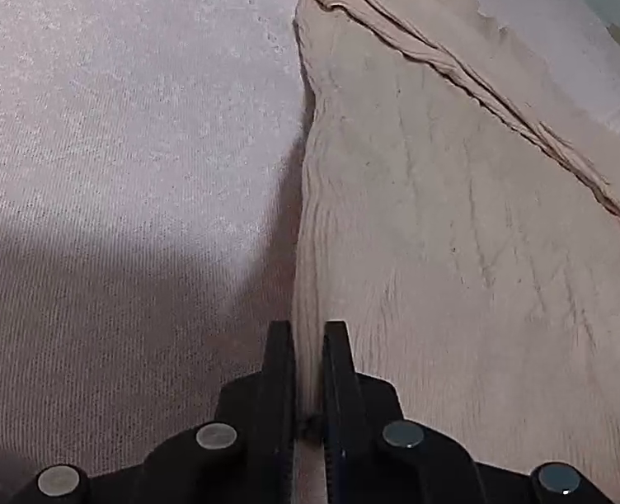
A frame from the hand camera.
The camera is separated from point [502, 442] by 19.2 cm.
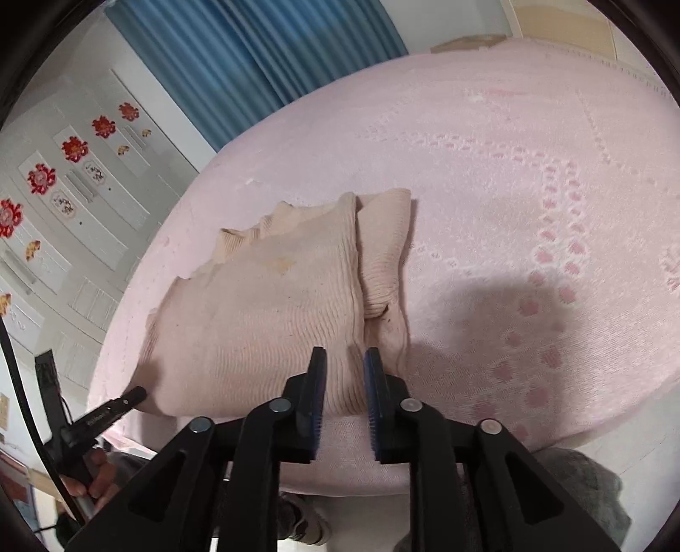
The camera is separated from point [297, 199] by 37.9 cm.
